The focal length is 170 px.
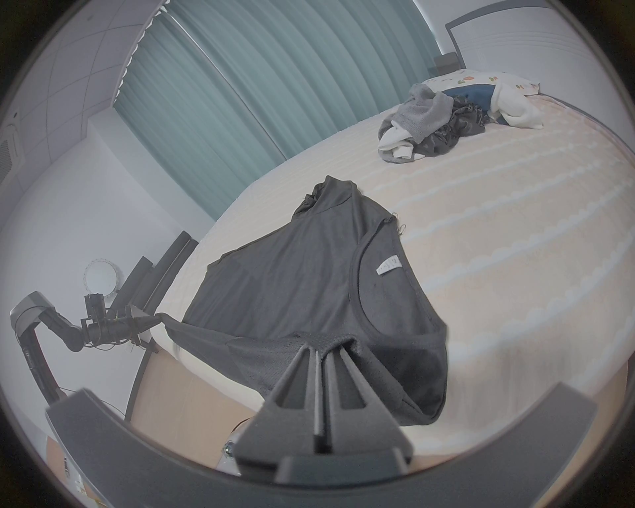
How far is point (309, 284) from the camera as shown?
0.830 feet

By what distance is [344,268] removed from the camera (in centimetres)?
23.5

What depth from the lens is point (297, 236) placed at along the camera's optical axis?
361mm

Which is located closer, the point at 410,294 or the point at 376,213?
the point at 410,294

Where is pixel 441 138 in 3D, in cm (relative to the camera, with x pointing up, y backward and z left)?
(24.3, -26.6, -26.0)

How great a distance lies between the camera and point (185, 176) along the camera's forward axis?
1859mm

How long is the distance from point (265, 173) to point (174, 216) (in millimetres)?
1469

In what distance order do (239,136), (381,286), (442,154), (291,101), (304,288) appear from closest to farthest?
1. (381,286)
2. (304,288)
3. (442,154)
4. (291,101)
5. (239,136)

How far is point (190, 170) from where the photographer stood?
5.875 ft

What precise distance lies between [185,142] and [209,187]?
0.671m

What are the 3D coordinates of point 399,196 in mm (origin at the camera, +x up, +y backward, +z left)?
(102, -278, -146)

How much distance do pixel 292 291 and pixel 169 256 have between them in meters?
2.468

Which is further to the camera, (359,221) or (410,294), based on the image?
(359,221)

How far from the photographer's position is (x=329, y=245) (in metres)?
0.287

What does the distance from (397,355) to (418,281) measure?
8.4 cm

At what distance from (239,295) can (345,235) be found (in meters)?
0.246

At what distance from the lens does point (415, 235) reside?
8.32 inches

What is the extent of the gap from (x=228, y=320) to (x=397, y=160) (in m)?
0.505

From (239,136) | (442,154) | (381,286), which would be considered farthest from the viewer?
(239,136)

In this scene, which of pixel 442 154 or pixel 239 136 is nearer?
pixel 442 154

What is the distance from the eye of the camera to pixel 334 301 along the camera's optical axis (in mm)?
206

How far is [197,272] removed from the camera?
652 millimetres

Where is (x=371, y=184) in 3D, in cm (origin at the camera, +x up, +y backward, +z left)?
(15.4, -35.1, -12.0)
